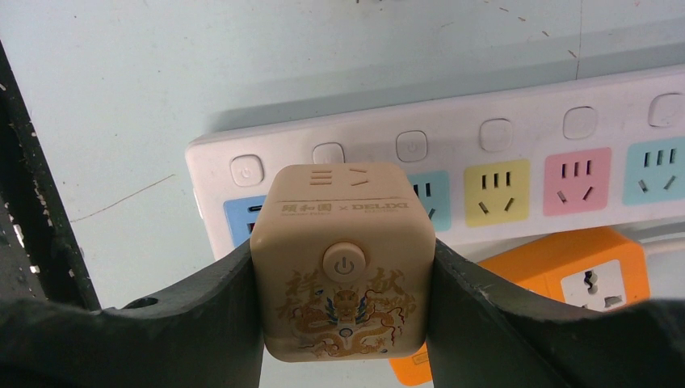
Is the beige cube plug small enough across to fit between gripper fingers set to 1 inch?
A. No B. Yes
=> A
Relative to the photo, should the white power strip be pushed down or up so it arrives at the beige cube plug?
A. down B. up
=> A
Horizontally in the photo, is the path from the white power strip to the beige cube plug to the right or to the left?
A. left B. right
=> A
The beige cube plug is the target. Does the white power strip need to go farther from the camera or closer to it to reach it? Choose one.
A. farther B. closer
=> B
